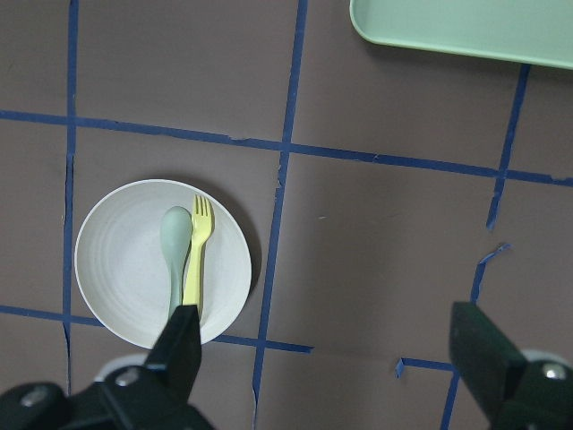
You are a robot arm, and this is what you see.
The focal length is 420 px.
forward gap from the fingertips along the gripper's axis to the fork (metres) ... 0.31
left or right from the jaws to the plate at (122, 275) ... left
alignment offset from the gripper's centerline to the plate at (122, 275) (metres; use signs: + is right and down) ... (-0.22, 0.10)
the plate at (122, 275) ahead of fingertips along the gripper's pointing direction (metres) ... 0.31
